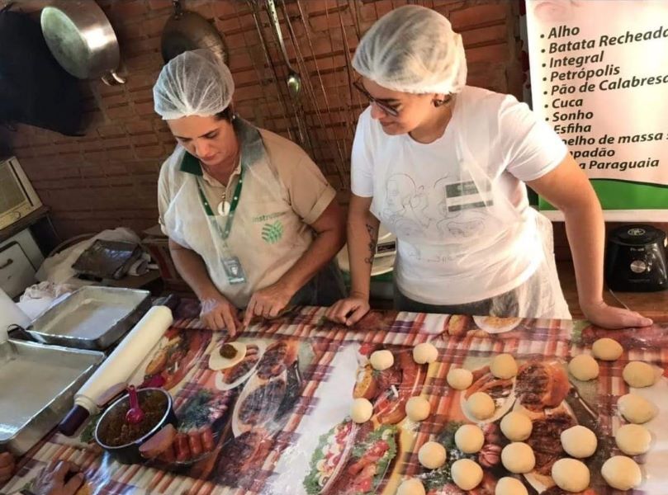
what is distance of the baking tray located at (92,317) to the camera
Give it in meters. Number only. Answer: 2.19
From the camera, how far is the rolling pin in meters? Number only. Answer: 1.85
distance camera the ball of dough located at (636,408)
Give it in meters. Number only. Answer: 1.43
